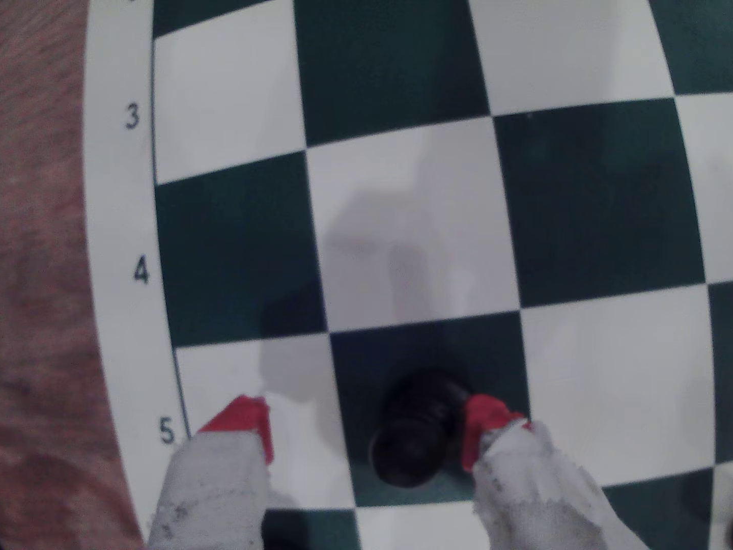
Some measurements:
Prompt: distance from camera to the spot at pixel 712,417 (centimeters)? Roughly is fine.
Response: Looks like 10 centimeters.

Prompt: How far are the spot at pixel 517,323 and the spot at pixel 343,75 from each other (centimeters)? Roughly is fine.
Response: Approximately 6 centimeters.

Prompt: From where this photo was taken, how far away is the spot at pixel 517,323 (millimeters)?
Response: Around 114 millimeters.

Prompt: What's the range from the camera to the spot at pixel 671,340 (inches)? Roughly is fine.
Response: 4 inches.

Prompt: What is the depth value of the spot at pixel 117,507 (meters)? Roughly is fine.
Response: Roughly 0.14 meters.

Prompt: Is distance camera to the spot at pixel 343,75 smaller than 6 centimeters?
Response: nope

